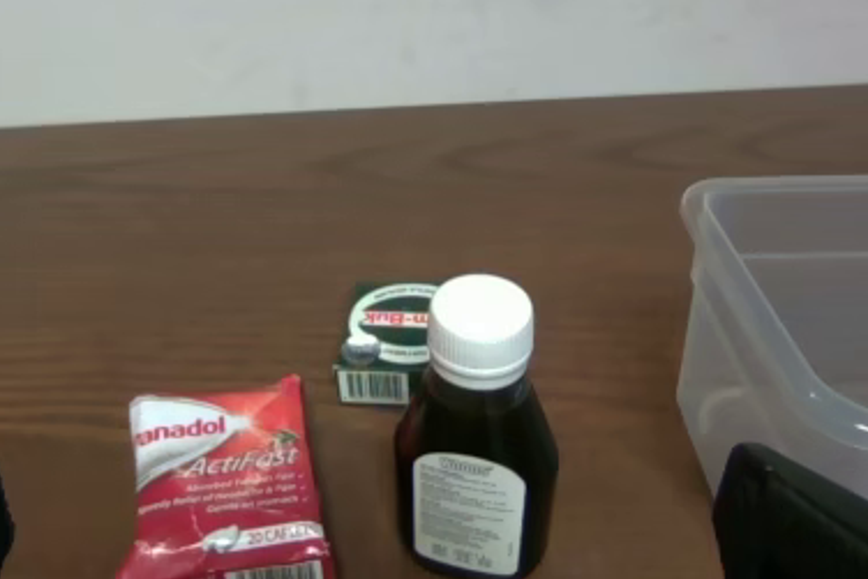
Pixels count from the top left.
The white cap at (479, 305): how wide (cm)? Just about 2.9 centimetres.
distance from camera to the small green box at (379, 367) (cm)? About 32.5 centimetres from the camera.
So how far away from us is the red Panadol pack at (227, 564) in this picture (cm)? Close to 23.6 centimetres.
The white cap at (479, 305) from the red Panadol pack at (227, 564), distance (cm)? About 11.5 centimetres apart.
